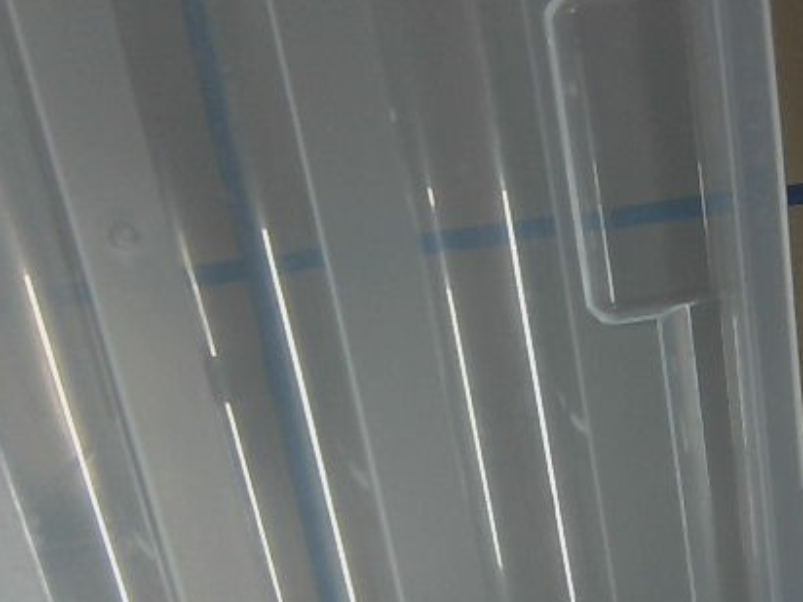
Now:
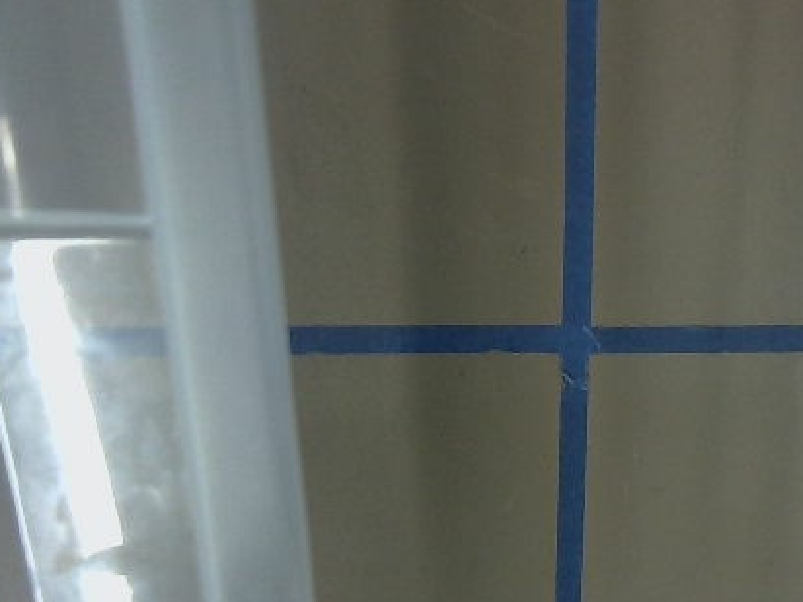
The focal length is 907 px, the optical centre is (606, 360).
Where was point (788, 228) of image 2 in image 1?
out of view
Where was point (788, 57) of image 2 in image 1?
out of view
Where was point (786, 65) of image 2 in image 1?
out of view
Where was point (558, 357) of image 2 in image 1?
hidden
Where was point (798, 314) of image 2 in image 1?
out of view
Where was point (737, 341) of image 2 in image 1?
out of view
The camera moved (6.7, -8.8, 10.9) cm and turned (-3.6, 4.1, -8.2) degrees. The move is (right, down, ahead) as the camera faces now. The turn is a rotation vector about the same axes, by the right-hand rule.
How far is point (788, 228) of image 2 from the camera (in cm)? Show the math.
Same point in image 1: out of view, so can't triangulate
Depth by eye ≈ 31.8 cm
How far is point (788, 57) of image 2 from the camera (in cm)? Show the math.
Same point in image 1: out of view, so can't triangulate
Depth by eye ≈ 29.9 cm
